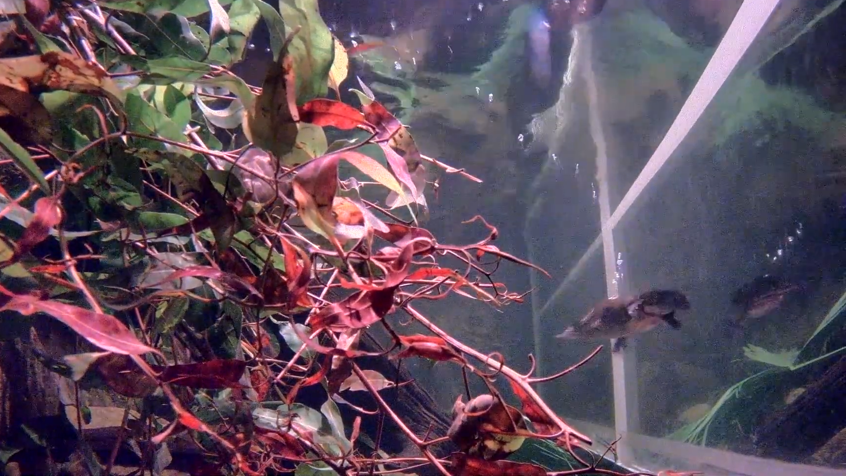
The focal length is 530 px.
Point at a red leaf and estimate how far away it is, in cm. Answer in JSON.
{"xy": [82, 324], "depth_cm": 35.2}
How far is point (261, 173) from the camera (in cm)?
47.1
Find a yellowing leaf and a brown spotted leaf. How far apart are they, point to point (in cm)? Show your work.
Yellowing leaf: at (26, 77), depth ≈ 40.0 cm
Brown spotted leaf: at (276, 110), depth ≈ 38.2 cm
Difference across the image ≈ 19.3 cm
Depth difference = 40.0 − 38.2 = 1.8 cm
Distance = √(difference across the image² + depth difference²) = √(19.3² + 1.8²) = 19.4 cm
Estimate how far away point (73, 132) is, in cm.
51.2
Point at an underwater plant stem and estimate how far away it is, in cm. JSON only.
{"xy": [503, 370], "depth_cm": 45.5}
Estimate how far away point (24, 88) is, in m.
0.410
